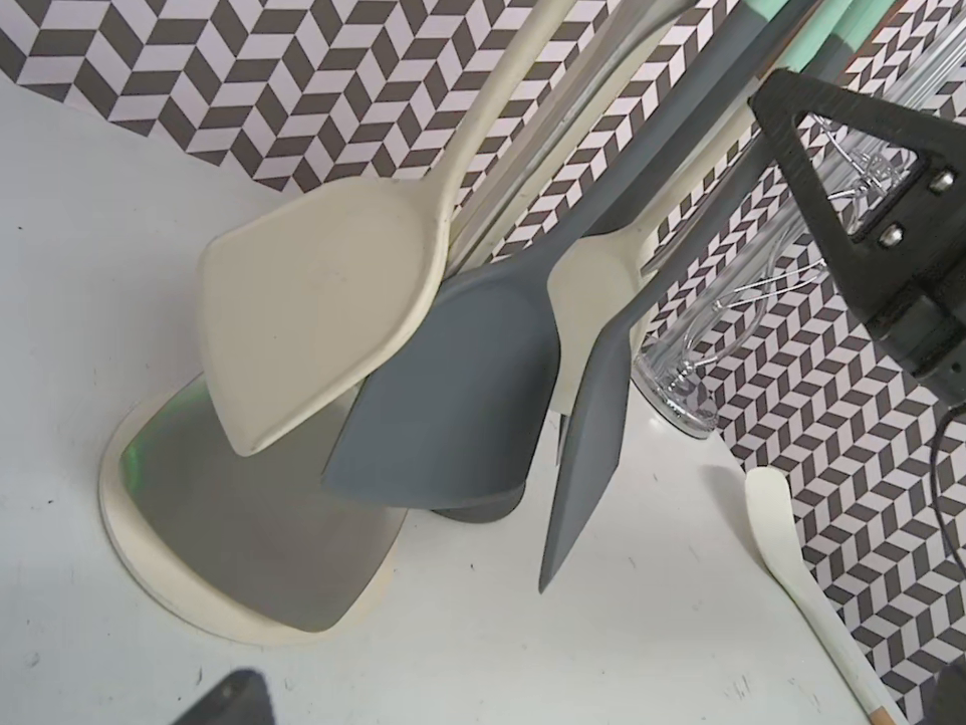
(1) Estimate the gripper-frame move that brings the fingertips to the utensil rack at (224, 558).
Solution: Left 13.7 cm, then down 11.9 cm, then forward 13.3 cm
